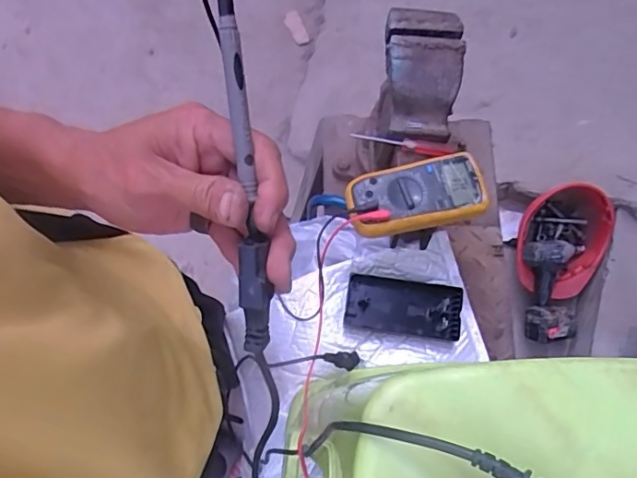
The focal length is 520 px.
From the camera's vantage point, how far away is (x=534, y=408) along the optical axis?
271 mm

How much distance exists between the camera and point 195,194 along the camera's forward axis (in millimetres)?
296

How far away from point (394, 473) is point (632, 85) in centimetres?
140.8

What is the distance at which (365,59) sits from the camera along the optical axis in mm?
1561

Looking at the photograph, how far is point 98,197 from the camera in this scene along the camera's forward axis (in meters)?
0.310

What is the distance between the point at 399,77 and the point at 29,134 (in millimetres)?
483

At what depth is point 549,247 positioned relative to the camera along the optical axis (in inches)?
46.90

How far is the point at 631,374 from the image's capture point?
0.921 ft

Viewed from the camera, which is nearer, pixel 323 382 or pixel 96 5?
pixel 323 382

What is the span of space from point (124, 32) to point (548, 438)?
1.762 m

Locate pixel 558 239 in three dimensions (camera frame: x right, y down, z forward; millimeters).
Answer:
(578, 4, 1245)

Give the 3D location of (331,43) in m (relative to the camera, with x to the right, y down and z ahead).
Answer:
(0.042, -0.586, 1.652)

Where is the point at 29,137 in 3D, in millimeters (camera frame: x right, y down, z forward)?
(-180, -62, 340)

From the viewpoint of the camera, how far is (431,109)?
70.5 cm

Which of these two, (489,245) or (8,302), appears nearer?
(8,302)

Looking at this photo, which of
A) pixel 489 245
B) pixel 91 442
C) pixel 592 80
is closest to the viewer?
pixel 91 442

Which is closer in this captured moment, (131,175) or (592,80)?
(131,175)

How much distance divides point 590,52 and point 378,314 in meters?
1.092

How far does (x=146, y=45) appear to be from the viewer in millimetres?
1677

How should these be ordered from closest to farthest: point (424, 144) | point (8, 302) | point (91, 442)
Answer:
point (8, 302), point (91, 442), point (424, 144)

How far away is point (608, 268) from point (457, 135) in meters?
0.604

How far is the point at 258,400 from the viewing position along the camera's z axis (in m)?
0.778

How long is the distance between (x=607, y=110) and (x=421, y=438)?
4.473ft
